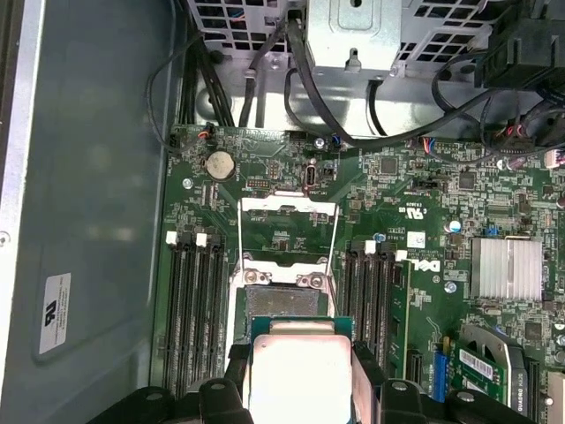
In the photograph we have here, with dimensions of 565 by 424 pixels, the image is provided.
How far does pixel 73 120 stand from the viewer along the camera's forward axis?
14.5 centimetres

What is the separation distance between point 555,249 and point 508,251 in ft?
0.143

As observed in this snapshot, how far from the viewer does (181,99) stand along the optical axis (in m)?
0.274

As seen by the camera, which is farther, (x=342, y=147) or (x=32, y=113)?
(x=342, y=147)

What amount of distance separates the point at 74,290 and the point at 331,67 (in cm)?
16.3

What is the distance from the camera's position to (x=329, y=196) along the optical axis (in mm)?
256

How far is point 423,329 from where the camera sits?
249 mm

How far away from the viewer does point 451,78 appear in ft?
0.909

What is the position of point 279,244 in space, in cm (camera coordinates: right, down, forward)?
(-0.1, 2.1, 25.4)

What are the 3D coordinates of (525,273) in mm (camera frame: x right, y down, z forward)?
(169, 40, 240)

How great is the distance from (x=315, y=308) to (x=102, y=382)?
13.7 cm

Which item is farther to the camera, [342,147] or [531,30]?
[342,147]

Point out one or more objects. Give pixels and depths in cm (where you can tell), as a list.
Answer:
- cpu cover (289, 204)
- green motherboard (425, 204): 25.5 cm

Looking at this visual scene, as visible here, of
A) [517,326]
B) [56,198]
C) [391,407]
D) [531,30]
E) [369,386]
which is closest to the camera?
[391,407]

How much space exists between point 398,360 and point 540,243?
13.0cm

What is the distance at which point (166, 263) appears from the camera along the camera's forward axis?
0.250 m

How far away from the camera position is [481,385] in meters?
0.197

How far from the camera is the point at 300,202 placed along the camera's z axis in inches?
8.22
